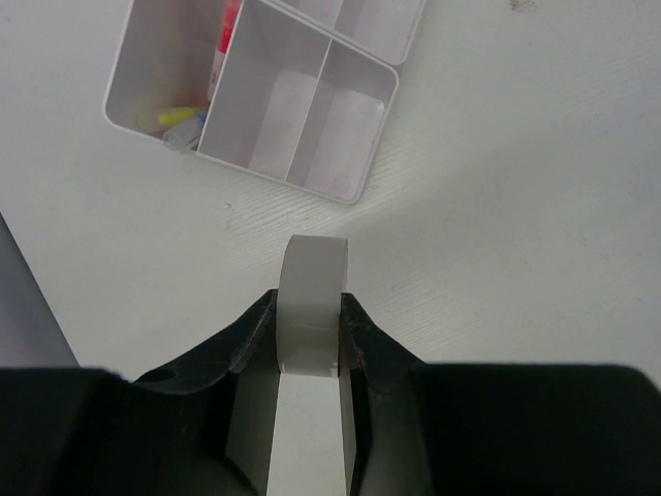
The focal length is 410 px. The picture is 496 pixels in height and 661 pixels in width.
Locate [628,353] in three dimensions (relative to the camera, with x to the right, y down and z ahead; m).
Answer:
(0.260, 0.085, 0.343)

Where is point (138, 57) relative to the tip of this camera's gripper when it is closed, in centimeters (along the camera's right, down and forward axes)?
(-9.6, -12.4, 6.7)

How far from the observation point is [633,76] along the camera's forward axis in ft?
1.05

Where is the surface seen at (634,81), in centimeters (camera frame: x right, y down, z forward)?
(24.8, -13.9, 32.0)

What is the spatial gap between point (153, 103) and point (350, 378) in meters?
0.23

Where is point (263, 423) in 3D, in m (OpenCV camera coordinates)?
(-0.016, 0.044, 0.105)

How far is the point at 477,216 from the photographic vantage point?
0.34 metres

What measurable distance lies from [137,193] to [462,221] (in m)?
0.28

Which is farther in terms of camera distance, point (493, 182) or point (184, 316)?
point (184, 316)

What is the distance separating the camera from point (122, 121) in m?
0.22

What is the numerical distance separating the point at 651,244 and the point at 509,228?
0.12 meters

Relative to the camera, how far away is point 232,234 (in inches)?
13.88

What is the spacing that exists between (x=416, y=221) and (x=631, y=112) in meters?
0.19

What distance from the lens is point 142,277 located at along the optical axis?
0.36 metres

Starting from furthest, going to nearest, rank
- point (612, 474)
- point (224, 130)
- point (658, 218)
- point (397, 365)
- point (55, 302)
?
point (55, 302), point (658, 218), point (224, 130), point (397, 365), point (612, 474)

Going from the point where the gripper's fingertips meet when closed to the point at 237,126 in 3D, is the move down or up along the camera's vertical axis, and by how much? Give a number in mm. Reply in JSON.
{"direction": "up", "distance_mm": 105}

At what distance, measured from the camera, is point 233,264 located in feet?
1.17

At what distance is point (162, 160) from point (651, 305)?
0.43 metres

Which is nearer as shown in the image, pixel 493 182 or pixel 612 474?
pixel 612 474

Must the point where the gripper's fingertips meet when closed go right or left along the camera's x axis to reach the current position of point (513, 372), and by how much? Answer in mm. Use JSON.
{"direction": "right", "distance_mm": 21}

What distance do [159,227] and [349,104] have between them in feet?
0.64

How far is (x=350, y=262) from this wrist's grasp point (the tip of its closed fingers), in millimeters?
202

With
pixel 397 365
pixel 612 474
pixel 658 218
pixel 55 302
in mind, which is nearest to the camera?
pixel 612 474

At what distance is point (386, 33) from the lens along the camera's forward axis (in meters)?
0.33

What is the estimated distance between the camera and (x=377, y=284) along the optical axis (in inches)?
13.76

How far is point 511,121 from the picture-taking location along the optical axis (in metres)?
0.33
